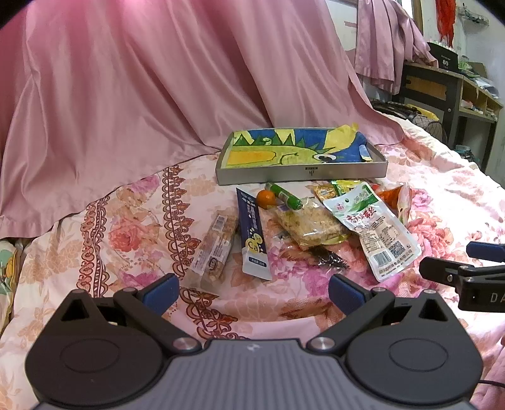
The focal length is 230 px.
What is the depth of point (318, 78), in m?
0.587
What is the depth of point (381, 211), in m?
0.327
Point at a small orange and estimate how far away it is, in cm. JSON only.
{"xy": [265, 198], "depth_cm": 38.1}
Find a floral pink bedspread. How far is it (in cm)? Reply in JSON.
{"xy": [142, 232], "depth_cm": 34.4}
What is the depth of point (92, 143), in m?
0.487
